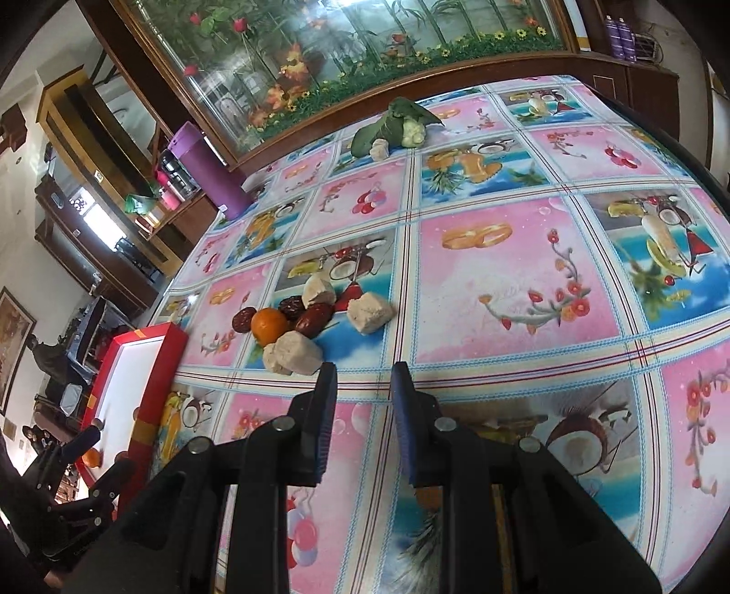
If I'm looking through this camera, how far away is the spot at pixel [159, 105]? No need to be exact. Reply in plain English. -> Relative to the camera, the spot at pixel [159, 105] sits at a depth of 0.98 m.
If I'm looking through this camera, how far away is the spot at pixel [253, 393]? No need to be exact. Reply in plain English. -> Relative to the camera, the spot at pixel [253, 393] sits at a depth of 0.20 m.
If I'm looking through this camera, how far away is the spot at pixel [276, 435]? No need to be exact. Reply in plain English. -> Relative to the camera, the spot at pixel [276, 435] sits at a depth of 0.07 m.
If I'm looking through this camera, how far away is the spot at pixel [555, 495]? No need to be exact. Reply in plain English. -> Relative to the camera, the spot at pixel [555, 495] sits at a depth of 0.04 m.
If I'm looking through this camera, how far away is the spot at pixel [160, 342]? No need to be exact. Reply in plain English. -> Relative to the camera, the spot at pixel [160, 342] sits at a depth of 0.32 m.
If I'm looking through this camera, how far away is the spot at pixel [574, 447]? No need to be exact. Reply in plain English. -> Relative to the camera, the spot at pixel [574, 447] sits at a depth of 0.09 m.
